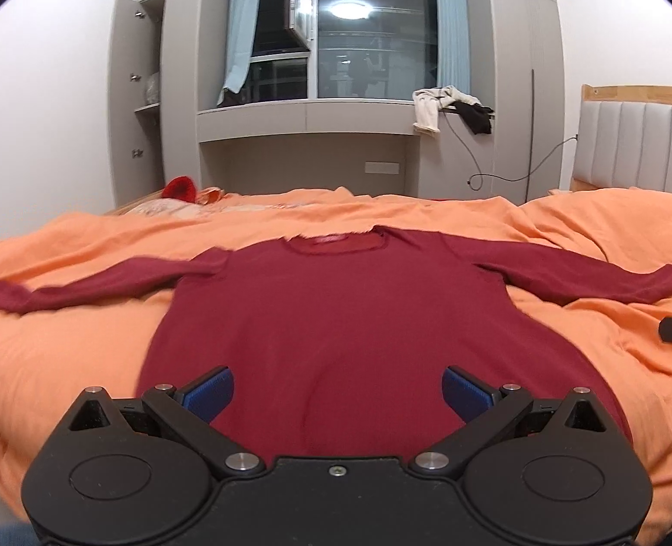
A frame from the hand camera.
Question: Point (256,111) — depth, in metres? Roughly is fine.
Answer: 1.68 meters.

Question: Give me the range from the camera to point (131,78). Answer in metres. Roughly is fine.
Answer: 1.55 meters.

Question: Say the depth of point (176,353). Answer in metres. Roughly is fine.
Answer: 0.23 meters.

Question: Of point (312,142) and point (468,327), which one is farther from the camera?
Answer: Point (312,142).

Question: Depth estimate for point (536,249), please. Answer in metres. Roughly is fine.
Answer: 0.47 meters.

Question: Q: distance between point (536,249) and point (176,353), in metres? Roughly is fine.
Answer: 0.53 meters.

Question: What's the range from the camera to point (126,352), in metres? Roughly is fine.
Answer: 0.23 meters.

